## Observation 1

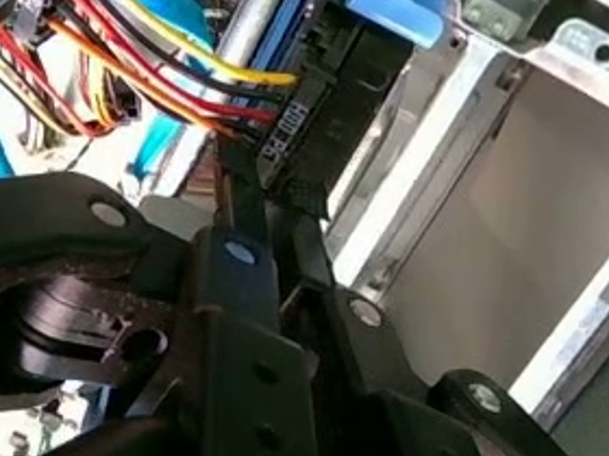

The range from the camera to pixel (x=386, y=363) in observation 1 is 121 millimetres.
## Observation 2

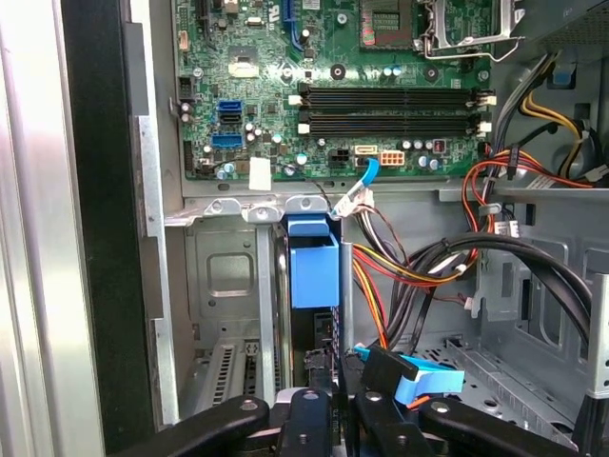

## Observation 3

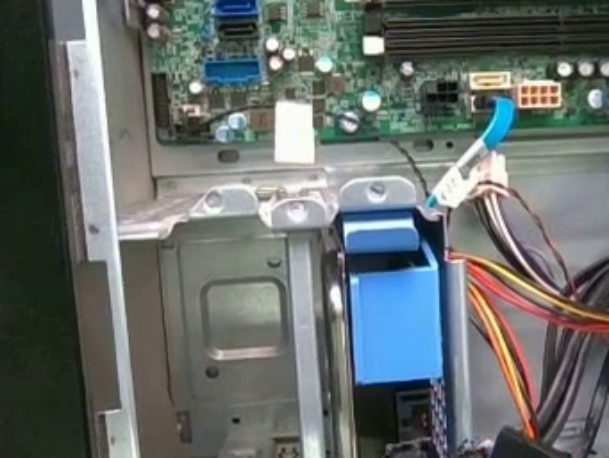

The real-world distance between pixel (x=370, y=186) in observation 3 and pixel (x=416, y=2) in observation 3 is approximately 156 millimetres.
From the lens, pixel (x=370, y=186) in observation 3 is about 159 millimetres away.
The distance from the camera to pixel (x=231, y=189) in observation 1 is 149 millimetres.
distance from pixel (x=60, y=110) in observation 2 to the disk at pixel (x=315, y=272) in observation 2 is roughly 256 millimetres
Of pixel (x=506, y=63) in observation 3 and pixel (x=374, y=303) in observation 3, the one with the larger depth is pixel (x=506, y=63) in observation 3.
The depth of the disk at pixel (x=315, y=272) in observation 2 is 159 millimetres.
